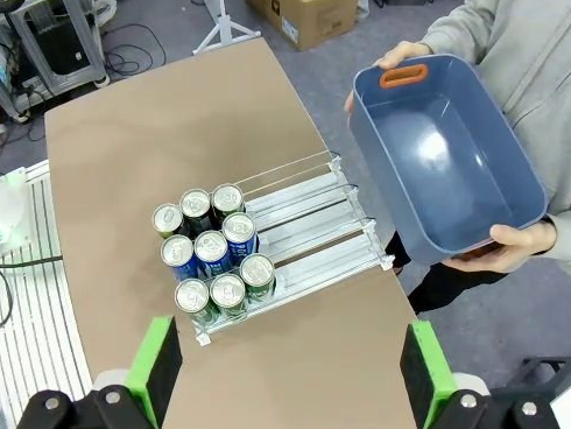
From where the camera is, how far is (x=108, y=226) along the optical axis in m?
0.797

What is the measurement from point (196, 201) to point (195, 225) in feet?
0.135

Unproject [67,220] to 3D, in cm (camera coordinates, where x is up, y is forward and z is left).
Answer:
(-1.4, 80.0, 45.8)

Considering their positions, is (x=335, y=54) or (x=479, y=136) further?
(x=335, y=54)

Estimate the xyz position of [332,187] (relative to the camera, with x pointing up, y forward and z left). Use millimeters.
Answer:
(54, 831, -94)

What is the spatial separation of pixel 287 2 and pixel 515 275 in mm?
1723

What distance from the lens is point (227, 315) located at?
703 mm

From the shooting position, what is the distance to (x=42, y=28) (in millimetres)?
1970

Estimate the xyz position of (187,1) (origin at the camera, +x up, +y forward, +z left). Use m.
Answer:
(1.332, 2.348, 0.615)

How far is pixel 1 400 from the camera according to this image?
2.459 ft

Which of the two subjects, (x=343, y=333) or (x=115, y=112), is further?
(x=115, y=112)

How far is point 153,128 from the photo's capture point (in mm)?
895

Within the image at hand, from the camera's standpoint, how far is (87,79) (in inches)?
75.03

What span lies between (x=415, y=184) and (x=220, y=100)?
0.513 m

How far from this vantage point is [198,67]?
0.972 m

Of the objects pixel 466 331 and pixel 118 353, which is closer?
pixel 118 353

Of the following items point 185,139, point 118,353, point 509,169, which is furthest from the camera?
point 185,139

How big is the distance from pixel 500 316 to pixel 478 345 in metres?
0.171

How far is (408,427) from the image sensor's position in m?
0.649

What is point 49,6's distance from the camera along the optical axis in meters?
1.901

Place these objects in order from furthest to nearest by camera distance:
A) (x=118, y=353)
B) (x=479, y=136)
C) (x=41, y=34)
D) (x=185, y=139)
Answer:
1. (x=41, y=34)
2. (x=185, y=139)
3. (x=118, y=353)
4. (x=479, y=136)

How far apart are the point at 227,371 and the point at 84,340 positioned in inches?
10.99

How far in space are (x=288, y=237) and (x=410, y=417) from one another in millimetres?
403
